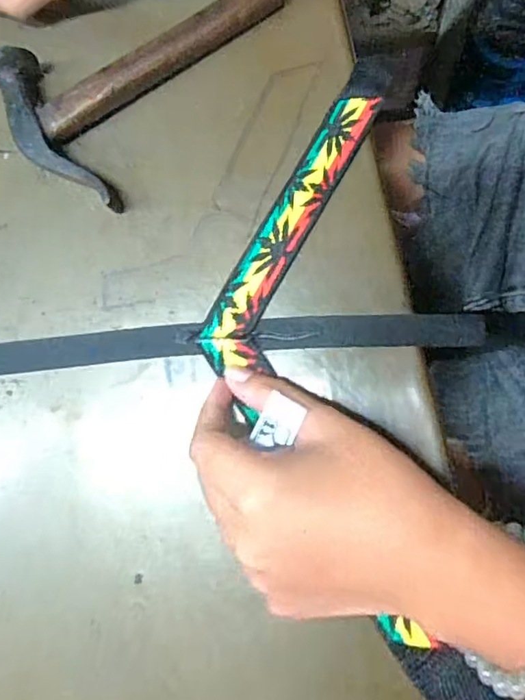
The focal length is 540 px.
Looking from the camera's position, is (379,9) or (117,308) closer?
(117,308)

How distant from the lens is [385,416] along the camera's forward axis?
0.296 metres

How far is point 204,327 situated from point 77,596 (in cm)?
13.3

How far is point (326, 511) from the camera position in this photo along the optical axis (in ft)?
0.784

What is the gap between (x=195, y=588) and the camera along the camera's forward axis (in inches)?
12.01

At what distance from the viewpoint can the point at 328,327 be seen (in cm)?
30.0

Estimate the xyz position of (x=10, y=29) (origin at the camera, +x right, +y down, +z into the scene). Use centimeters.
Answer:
(-17.1, -21.5, 32.9)

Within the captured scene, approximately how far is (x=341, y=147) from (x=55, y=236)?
0.177 m

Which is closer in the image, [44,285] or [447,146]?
[44,285]

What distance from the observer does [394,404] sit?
0.296 metres

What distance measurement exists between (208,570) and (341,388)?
105 mm

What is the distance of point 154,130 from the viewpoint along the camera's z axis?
0.318 m

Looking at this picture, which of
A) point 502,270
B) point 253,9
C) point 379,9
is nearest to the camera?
point 253,9

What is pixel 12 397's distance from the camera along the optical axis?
32.0 cm

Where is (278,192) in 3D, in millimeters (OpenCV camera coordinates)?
(9, -94, 301)

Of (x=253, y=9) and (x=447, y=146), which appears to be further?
(x=447, y=146)

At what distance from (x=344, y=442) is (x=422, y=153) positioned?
1.019ft

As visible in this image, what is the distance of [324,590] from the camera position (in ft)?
0.826

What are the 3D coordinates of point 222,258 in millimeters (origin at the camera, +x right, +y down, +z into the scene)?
(-22, -56, 306)

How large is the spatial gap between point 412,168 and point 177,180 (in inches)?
9.31

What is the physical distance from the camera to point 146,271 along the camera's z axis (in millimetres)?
314

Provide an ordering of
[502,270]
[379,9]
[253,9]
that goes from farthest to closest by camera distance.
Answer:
[379,9] → [502,270] → [253,9]

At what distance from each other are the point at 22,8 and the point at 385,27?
22.78 inches
